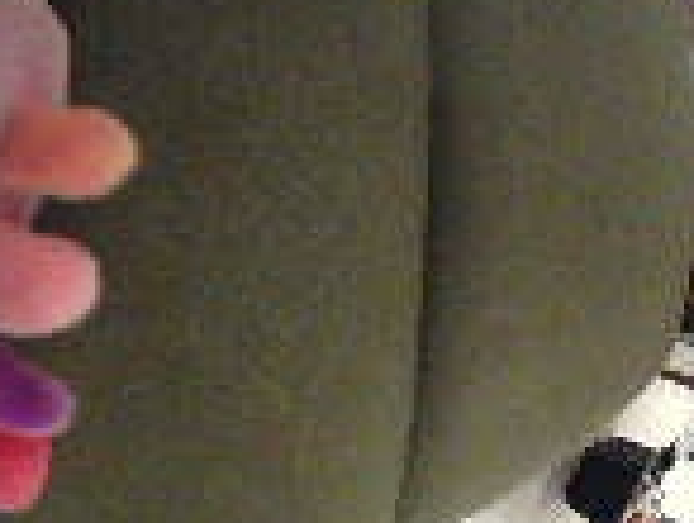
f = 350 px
If I'm looking through this camera, how far away is the point at x=625, y=439, in cm? Answer in a sentence.
Answer:
The depth of the point at x=625, y=439 is 142.7 cm.
is the point at x=401, y=477 further away than 40 cm from cam
Yes or no?
Answer:
No
Give the 3D distance separating the point at x=230, y=173 and the point at x=625, y=439. Report lengths in cm. Answer in a sentence.
Answer:
Between the point at x=230, y=173 and the point at x=625, y=439, the distance is 220.6 cm.
Can you tell if the point at x=568, y=511 is more than 70 cm away from the camera? Yes or no?
Answer:
Yes
